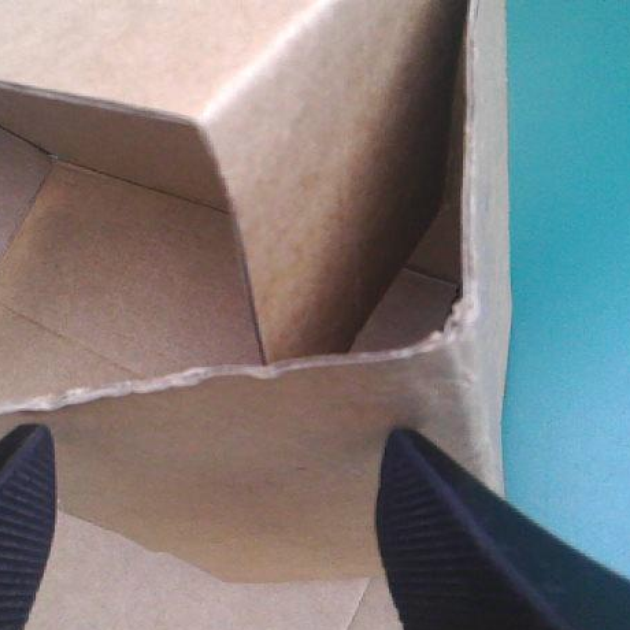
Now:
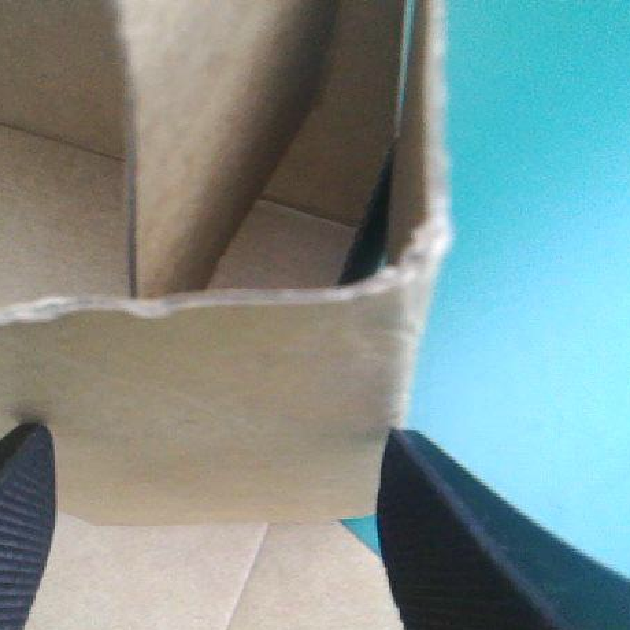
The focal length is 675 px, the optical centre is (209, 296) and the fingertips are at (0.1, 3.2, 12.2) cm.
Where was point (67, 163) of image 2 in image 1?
[205, 222]
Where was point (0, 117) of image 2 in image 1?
[150, 183]
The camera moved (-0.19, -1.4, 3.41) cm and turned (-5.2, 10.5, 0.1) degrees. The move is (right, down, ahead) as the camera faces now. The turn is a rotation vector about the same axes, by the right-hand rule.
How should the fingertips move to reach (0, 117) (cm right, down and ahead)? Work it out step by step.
Same point in image 1: (150, 183)
Lens distortion: small, but the point shifts too little to triangulate reliably
Estimated depth: about 30.4 cm
Right of the camera = (x - centre x) * depth / focal length = (0 - 209) * 30.4 / 675 = -9.4 cm
Down from the camera = (y - centre y) * depth / focal length = (117 - 296) * 30.4 / 675 = -8.1 cm
From the fingertips = (right, down, depth) - fingertips = (-9.4, -8.1, 30.4) - (0.1, 3.2, 12.2) = (-9.5, -11.3, 18.2) cm
Between the fingers? no
